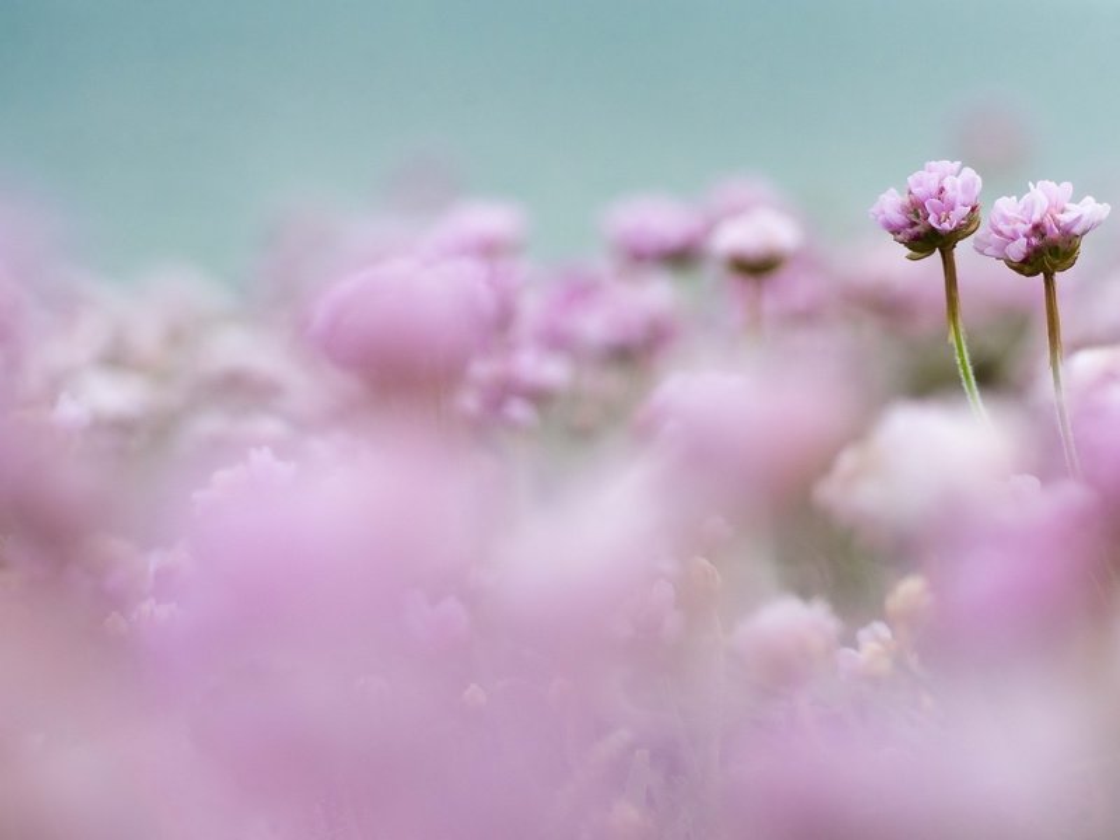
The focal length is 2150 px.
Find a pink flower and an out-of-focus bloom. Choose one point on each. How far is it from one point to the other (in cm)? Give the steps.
Pink flower: pixel (410, 319), depth: about 22.7 cm
Out-of-focus bloom: pixel (751, 431), depth: about 22.4 cm
Difference in the image plane: about 3.8 cm
Depth difference = 22.7 - 22.4 = 0.3 cm
Distance = sqrt(difference in the image plane^2 + depth difference^2) = sqrt(3.8^2 + 0.3^2) = 3.8 cm
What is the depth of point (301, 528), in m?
0.19
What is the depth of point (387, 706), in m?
0.19
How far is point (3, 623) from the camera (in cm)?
21.0
